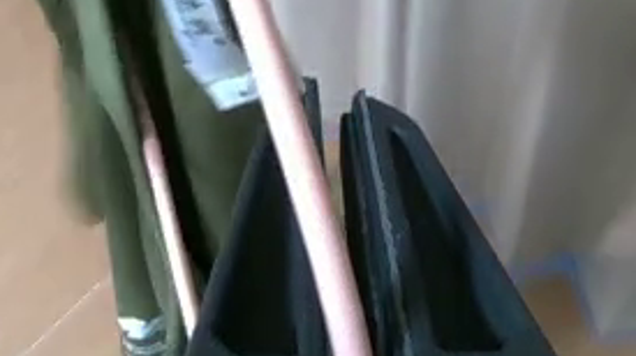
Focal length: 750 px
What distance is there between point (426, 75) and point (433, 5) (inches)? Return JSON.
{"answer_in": 5.0}
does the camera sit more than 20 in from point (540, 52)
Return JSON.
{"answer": true}
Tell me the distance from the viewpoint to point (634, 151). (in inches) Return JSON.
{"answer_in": 37.9}
